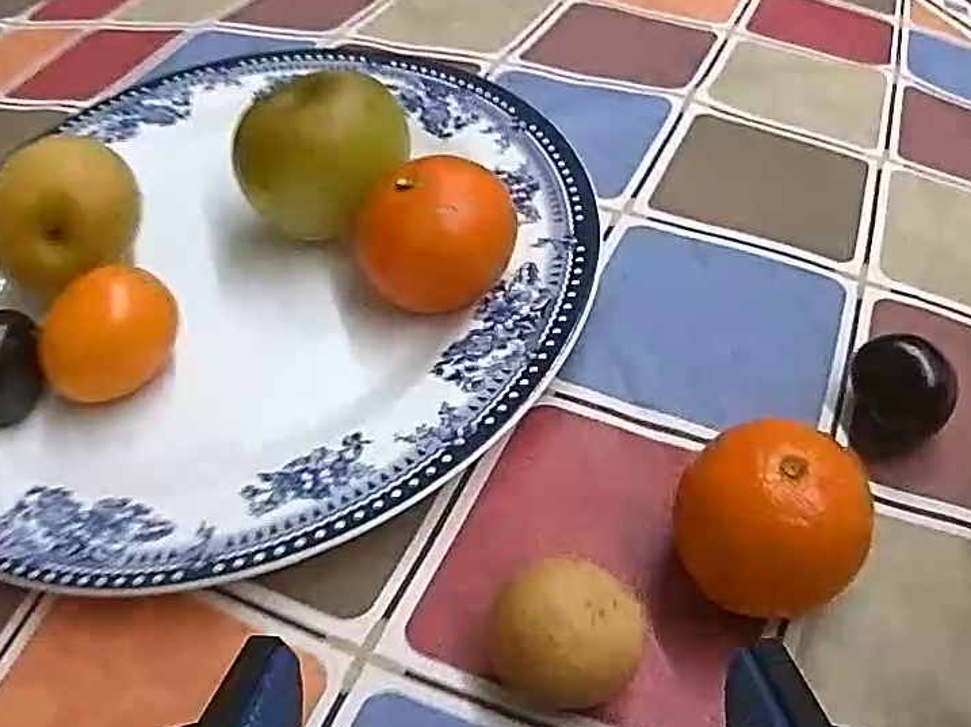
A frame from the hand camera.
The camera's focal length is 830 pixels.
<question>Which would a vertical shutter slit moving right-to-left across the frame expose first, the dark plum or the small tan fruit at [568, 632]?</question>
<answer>the dark plum</answer>
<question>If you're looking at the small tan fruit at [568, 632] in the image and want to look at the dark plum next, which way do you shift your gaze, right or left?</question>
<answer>right</answer>
